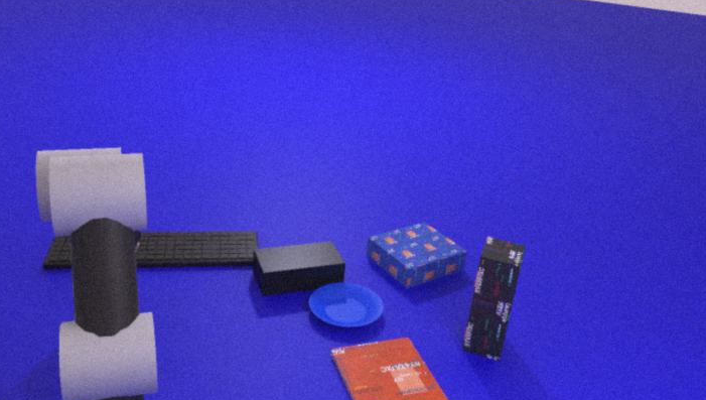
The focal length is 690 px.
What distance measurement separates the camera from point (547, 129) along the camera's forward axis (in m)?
2.424

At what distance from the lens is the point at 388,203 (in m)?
1.797

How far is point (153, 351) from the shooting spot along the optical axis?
0.881 metres

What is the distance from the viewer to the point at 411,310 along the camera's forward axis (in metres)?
1.377

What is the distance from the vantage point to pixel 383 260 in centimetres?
149.8

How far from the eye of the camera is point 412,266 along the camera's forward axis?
1.434 metres

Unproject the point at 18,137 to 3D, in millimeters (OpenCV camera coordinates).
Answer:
(-959, -179, 1967)

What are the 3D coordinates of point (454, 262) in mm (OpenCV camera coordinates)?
(222, 136, 1502)

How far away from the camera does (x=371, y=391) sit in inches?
45.07

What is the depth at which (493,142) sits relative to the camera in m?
2.262

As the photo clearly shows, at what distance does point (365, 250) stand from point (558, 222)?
551 millimetres

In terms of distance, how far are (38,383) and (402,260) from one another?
71.8cm

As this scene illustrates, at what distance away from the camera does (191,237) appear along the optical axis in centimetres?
152.4

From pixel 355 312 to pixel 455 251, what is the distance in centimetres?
29.2

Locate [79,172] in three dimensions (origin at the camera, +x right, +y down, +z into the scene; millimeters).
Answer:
(-346, -34, 868)

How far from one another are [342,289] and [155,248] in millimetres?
415

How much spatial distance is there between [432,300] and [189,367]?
508 mm

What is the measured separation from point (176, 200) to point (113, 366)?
0.883 metres
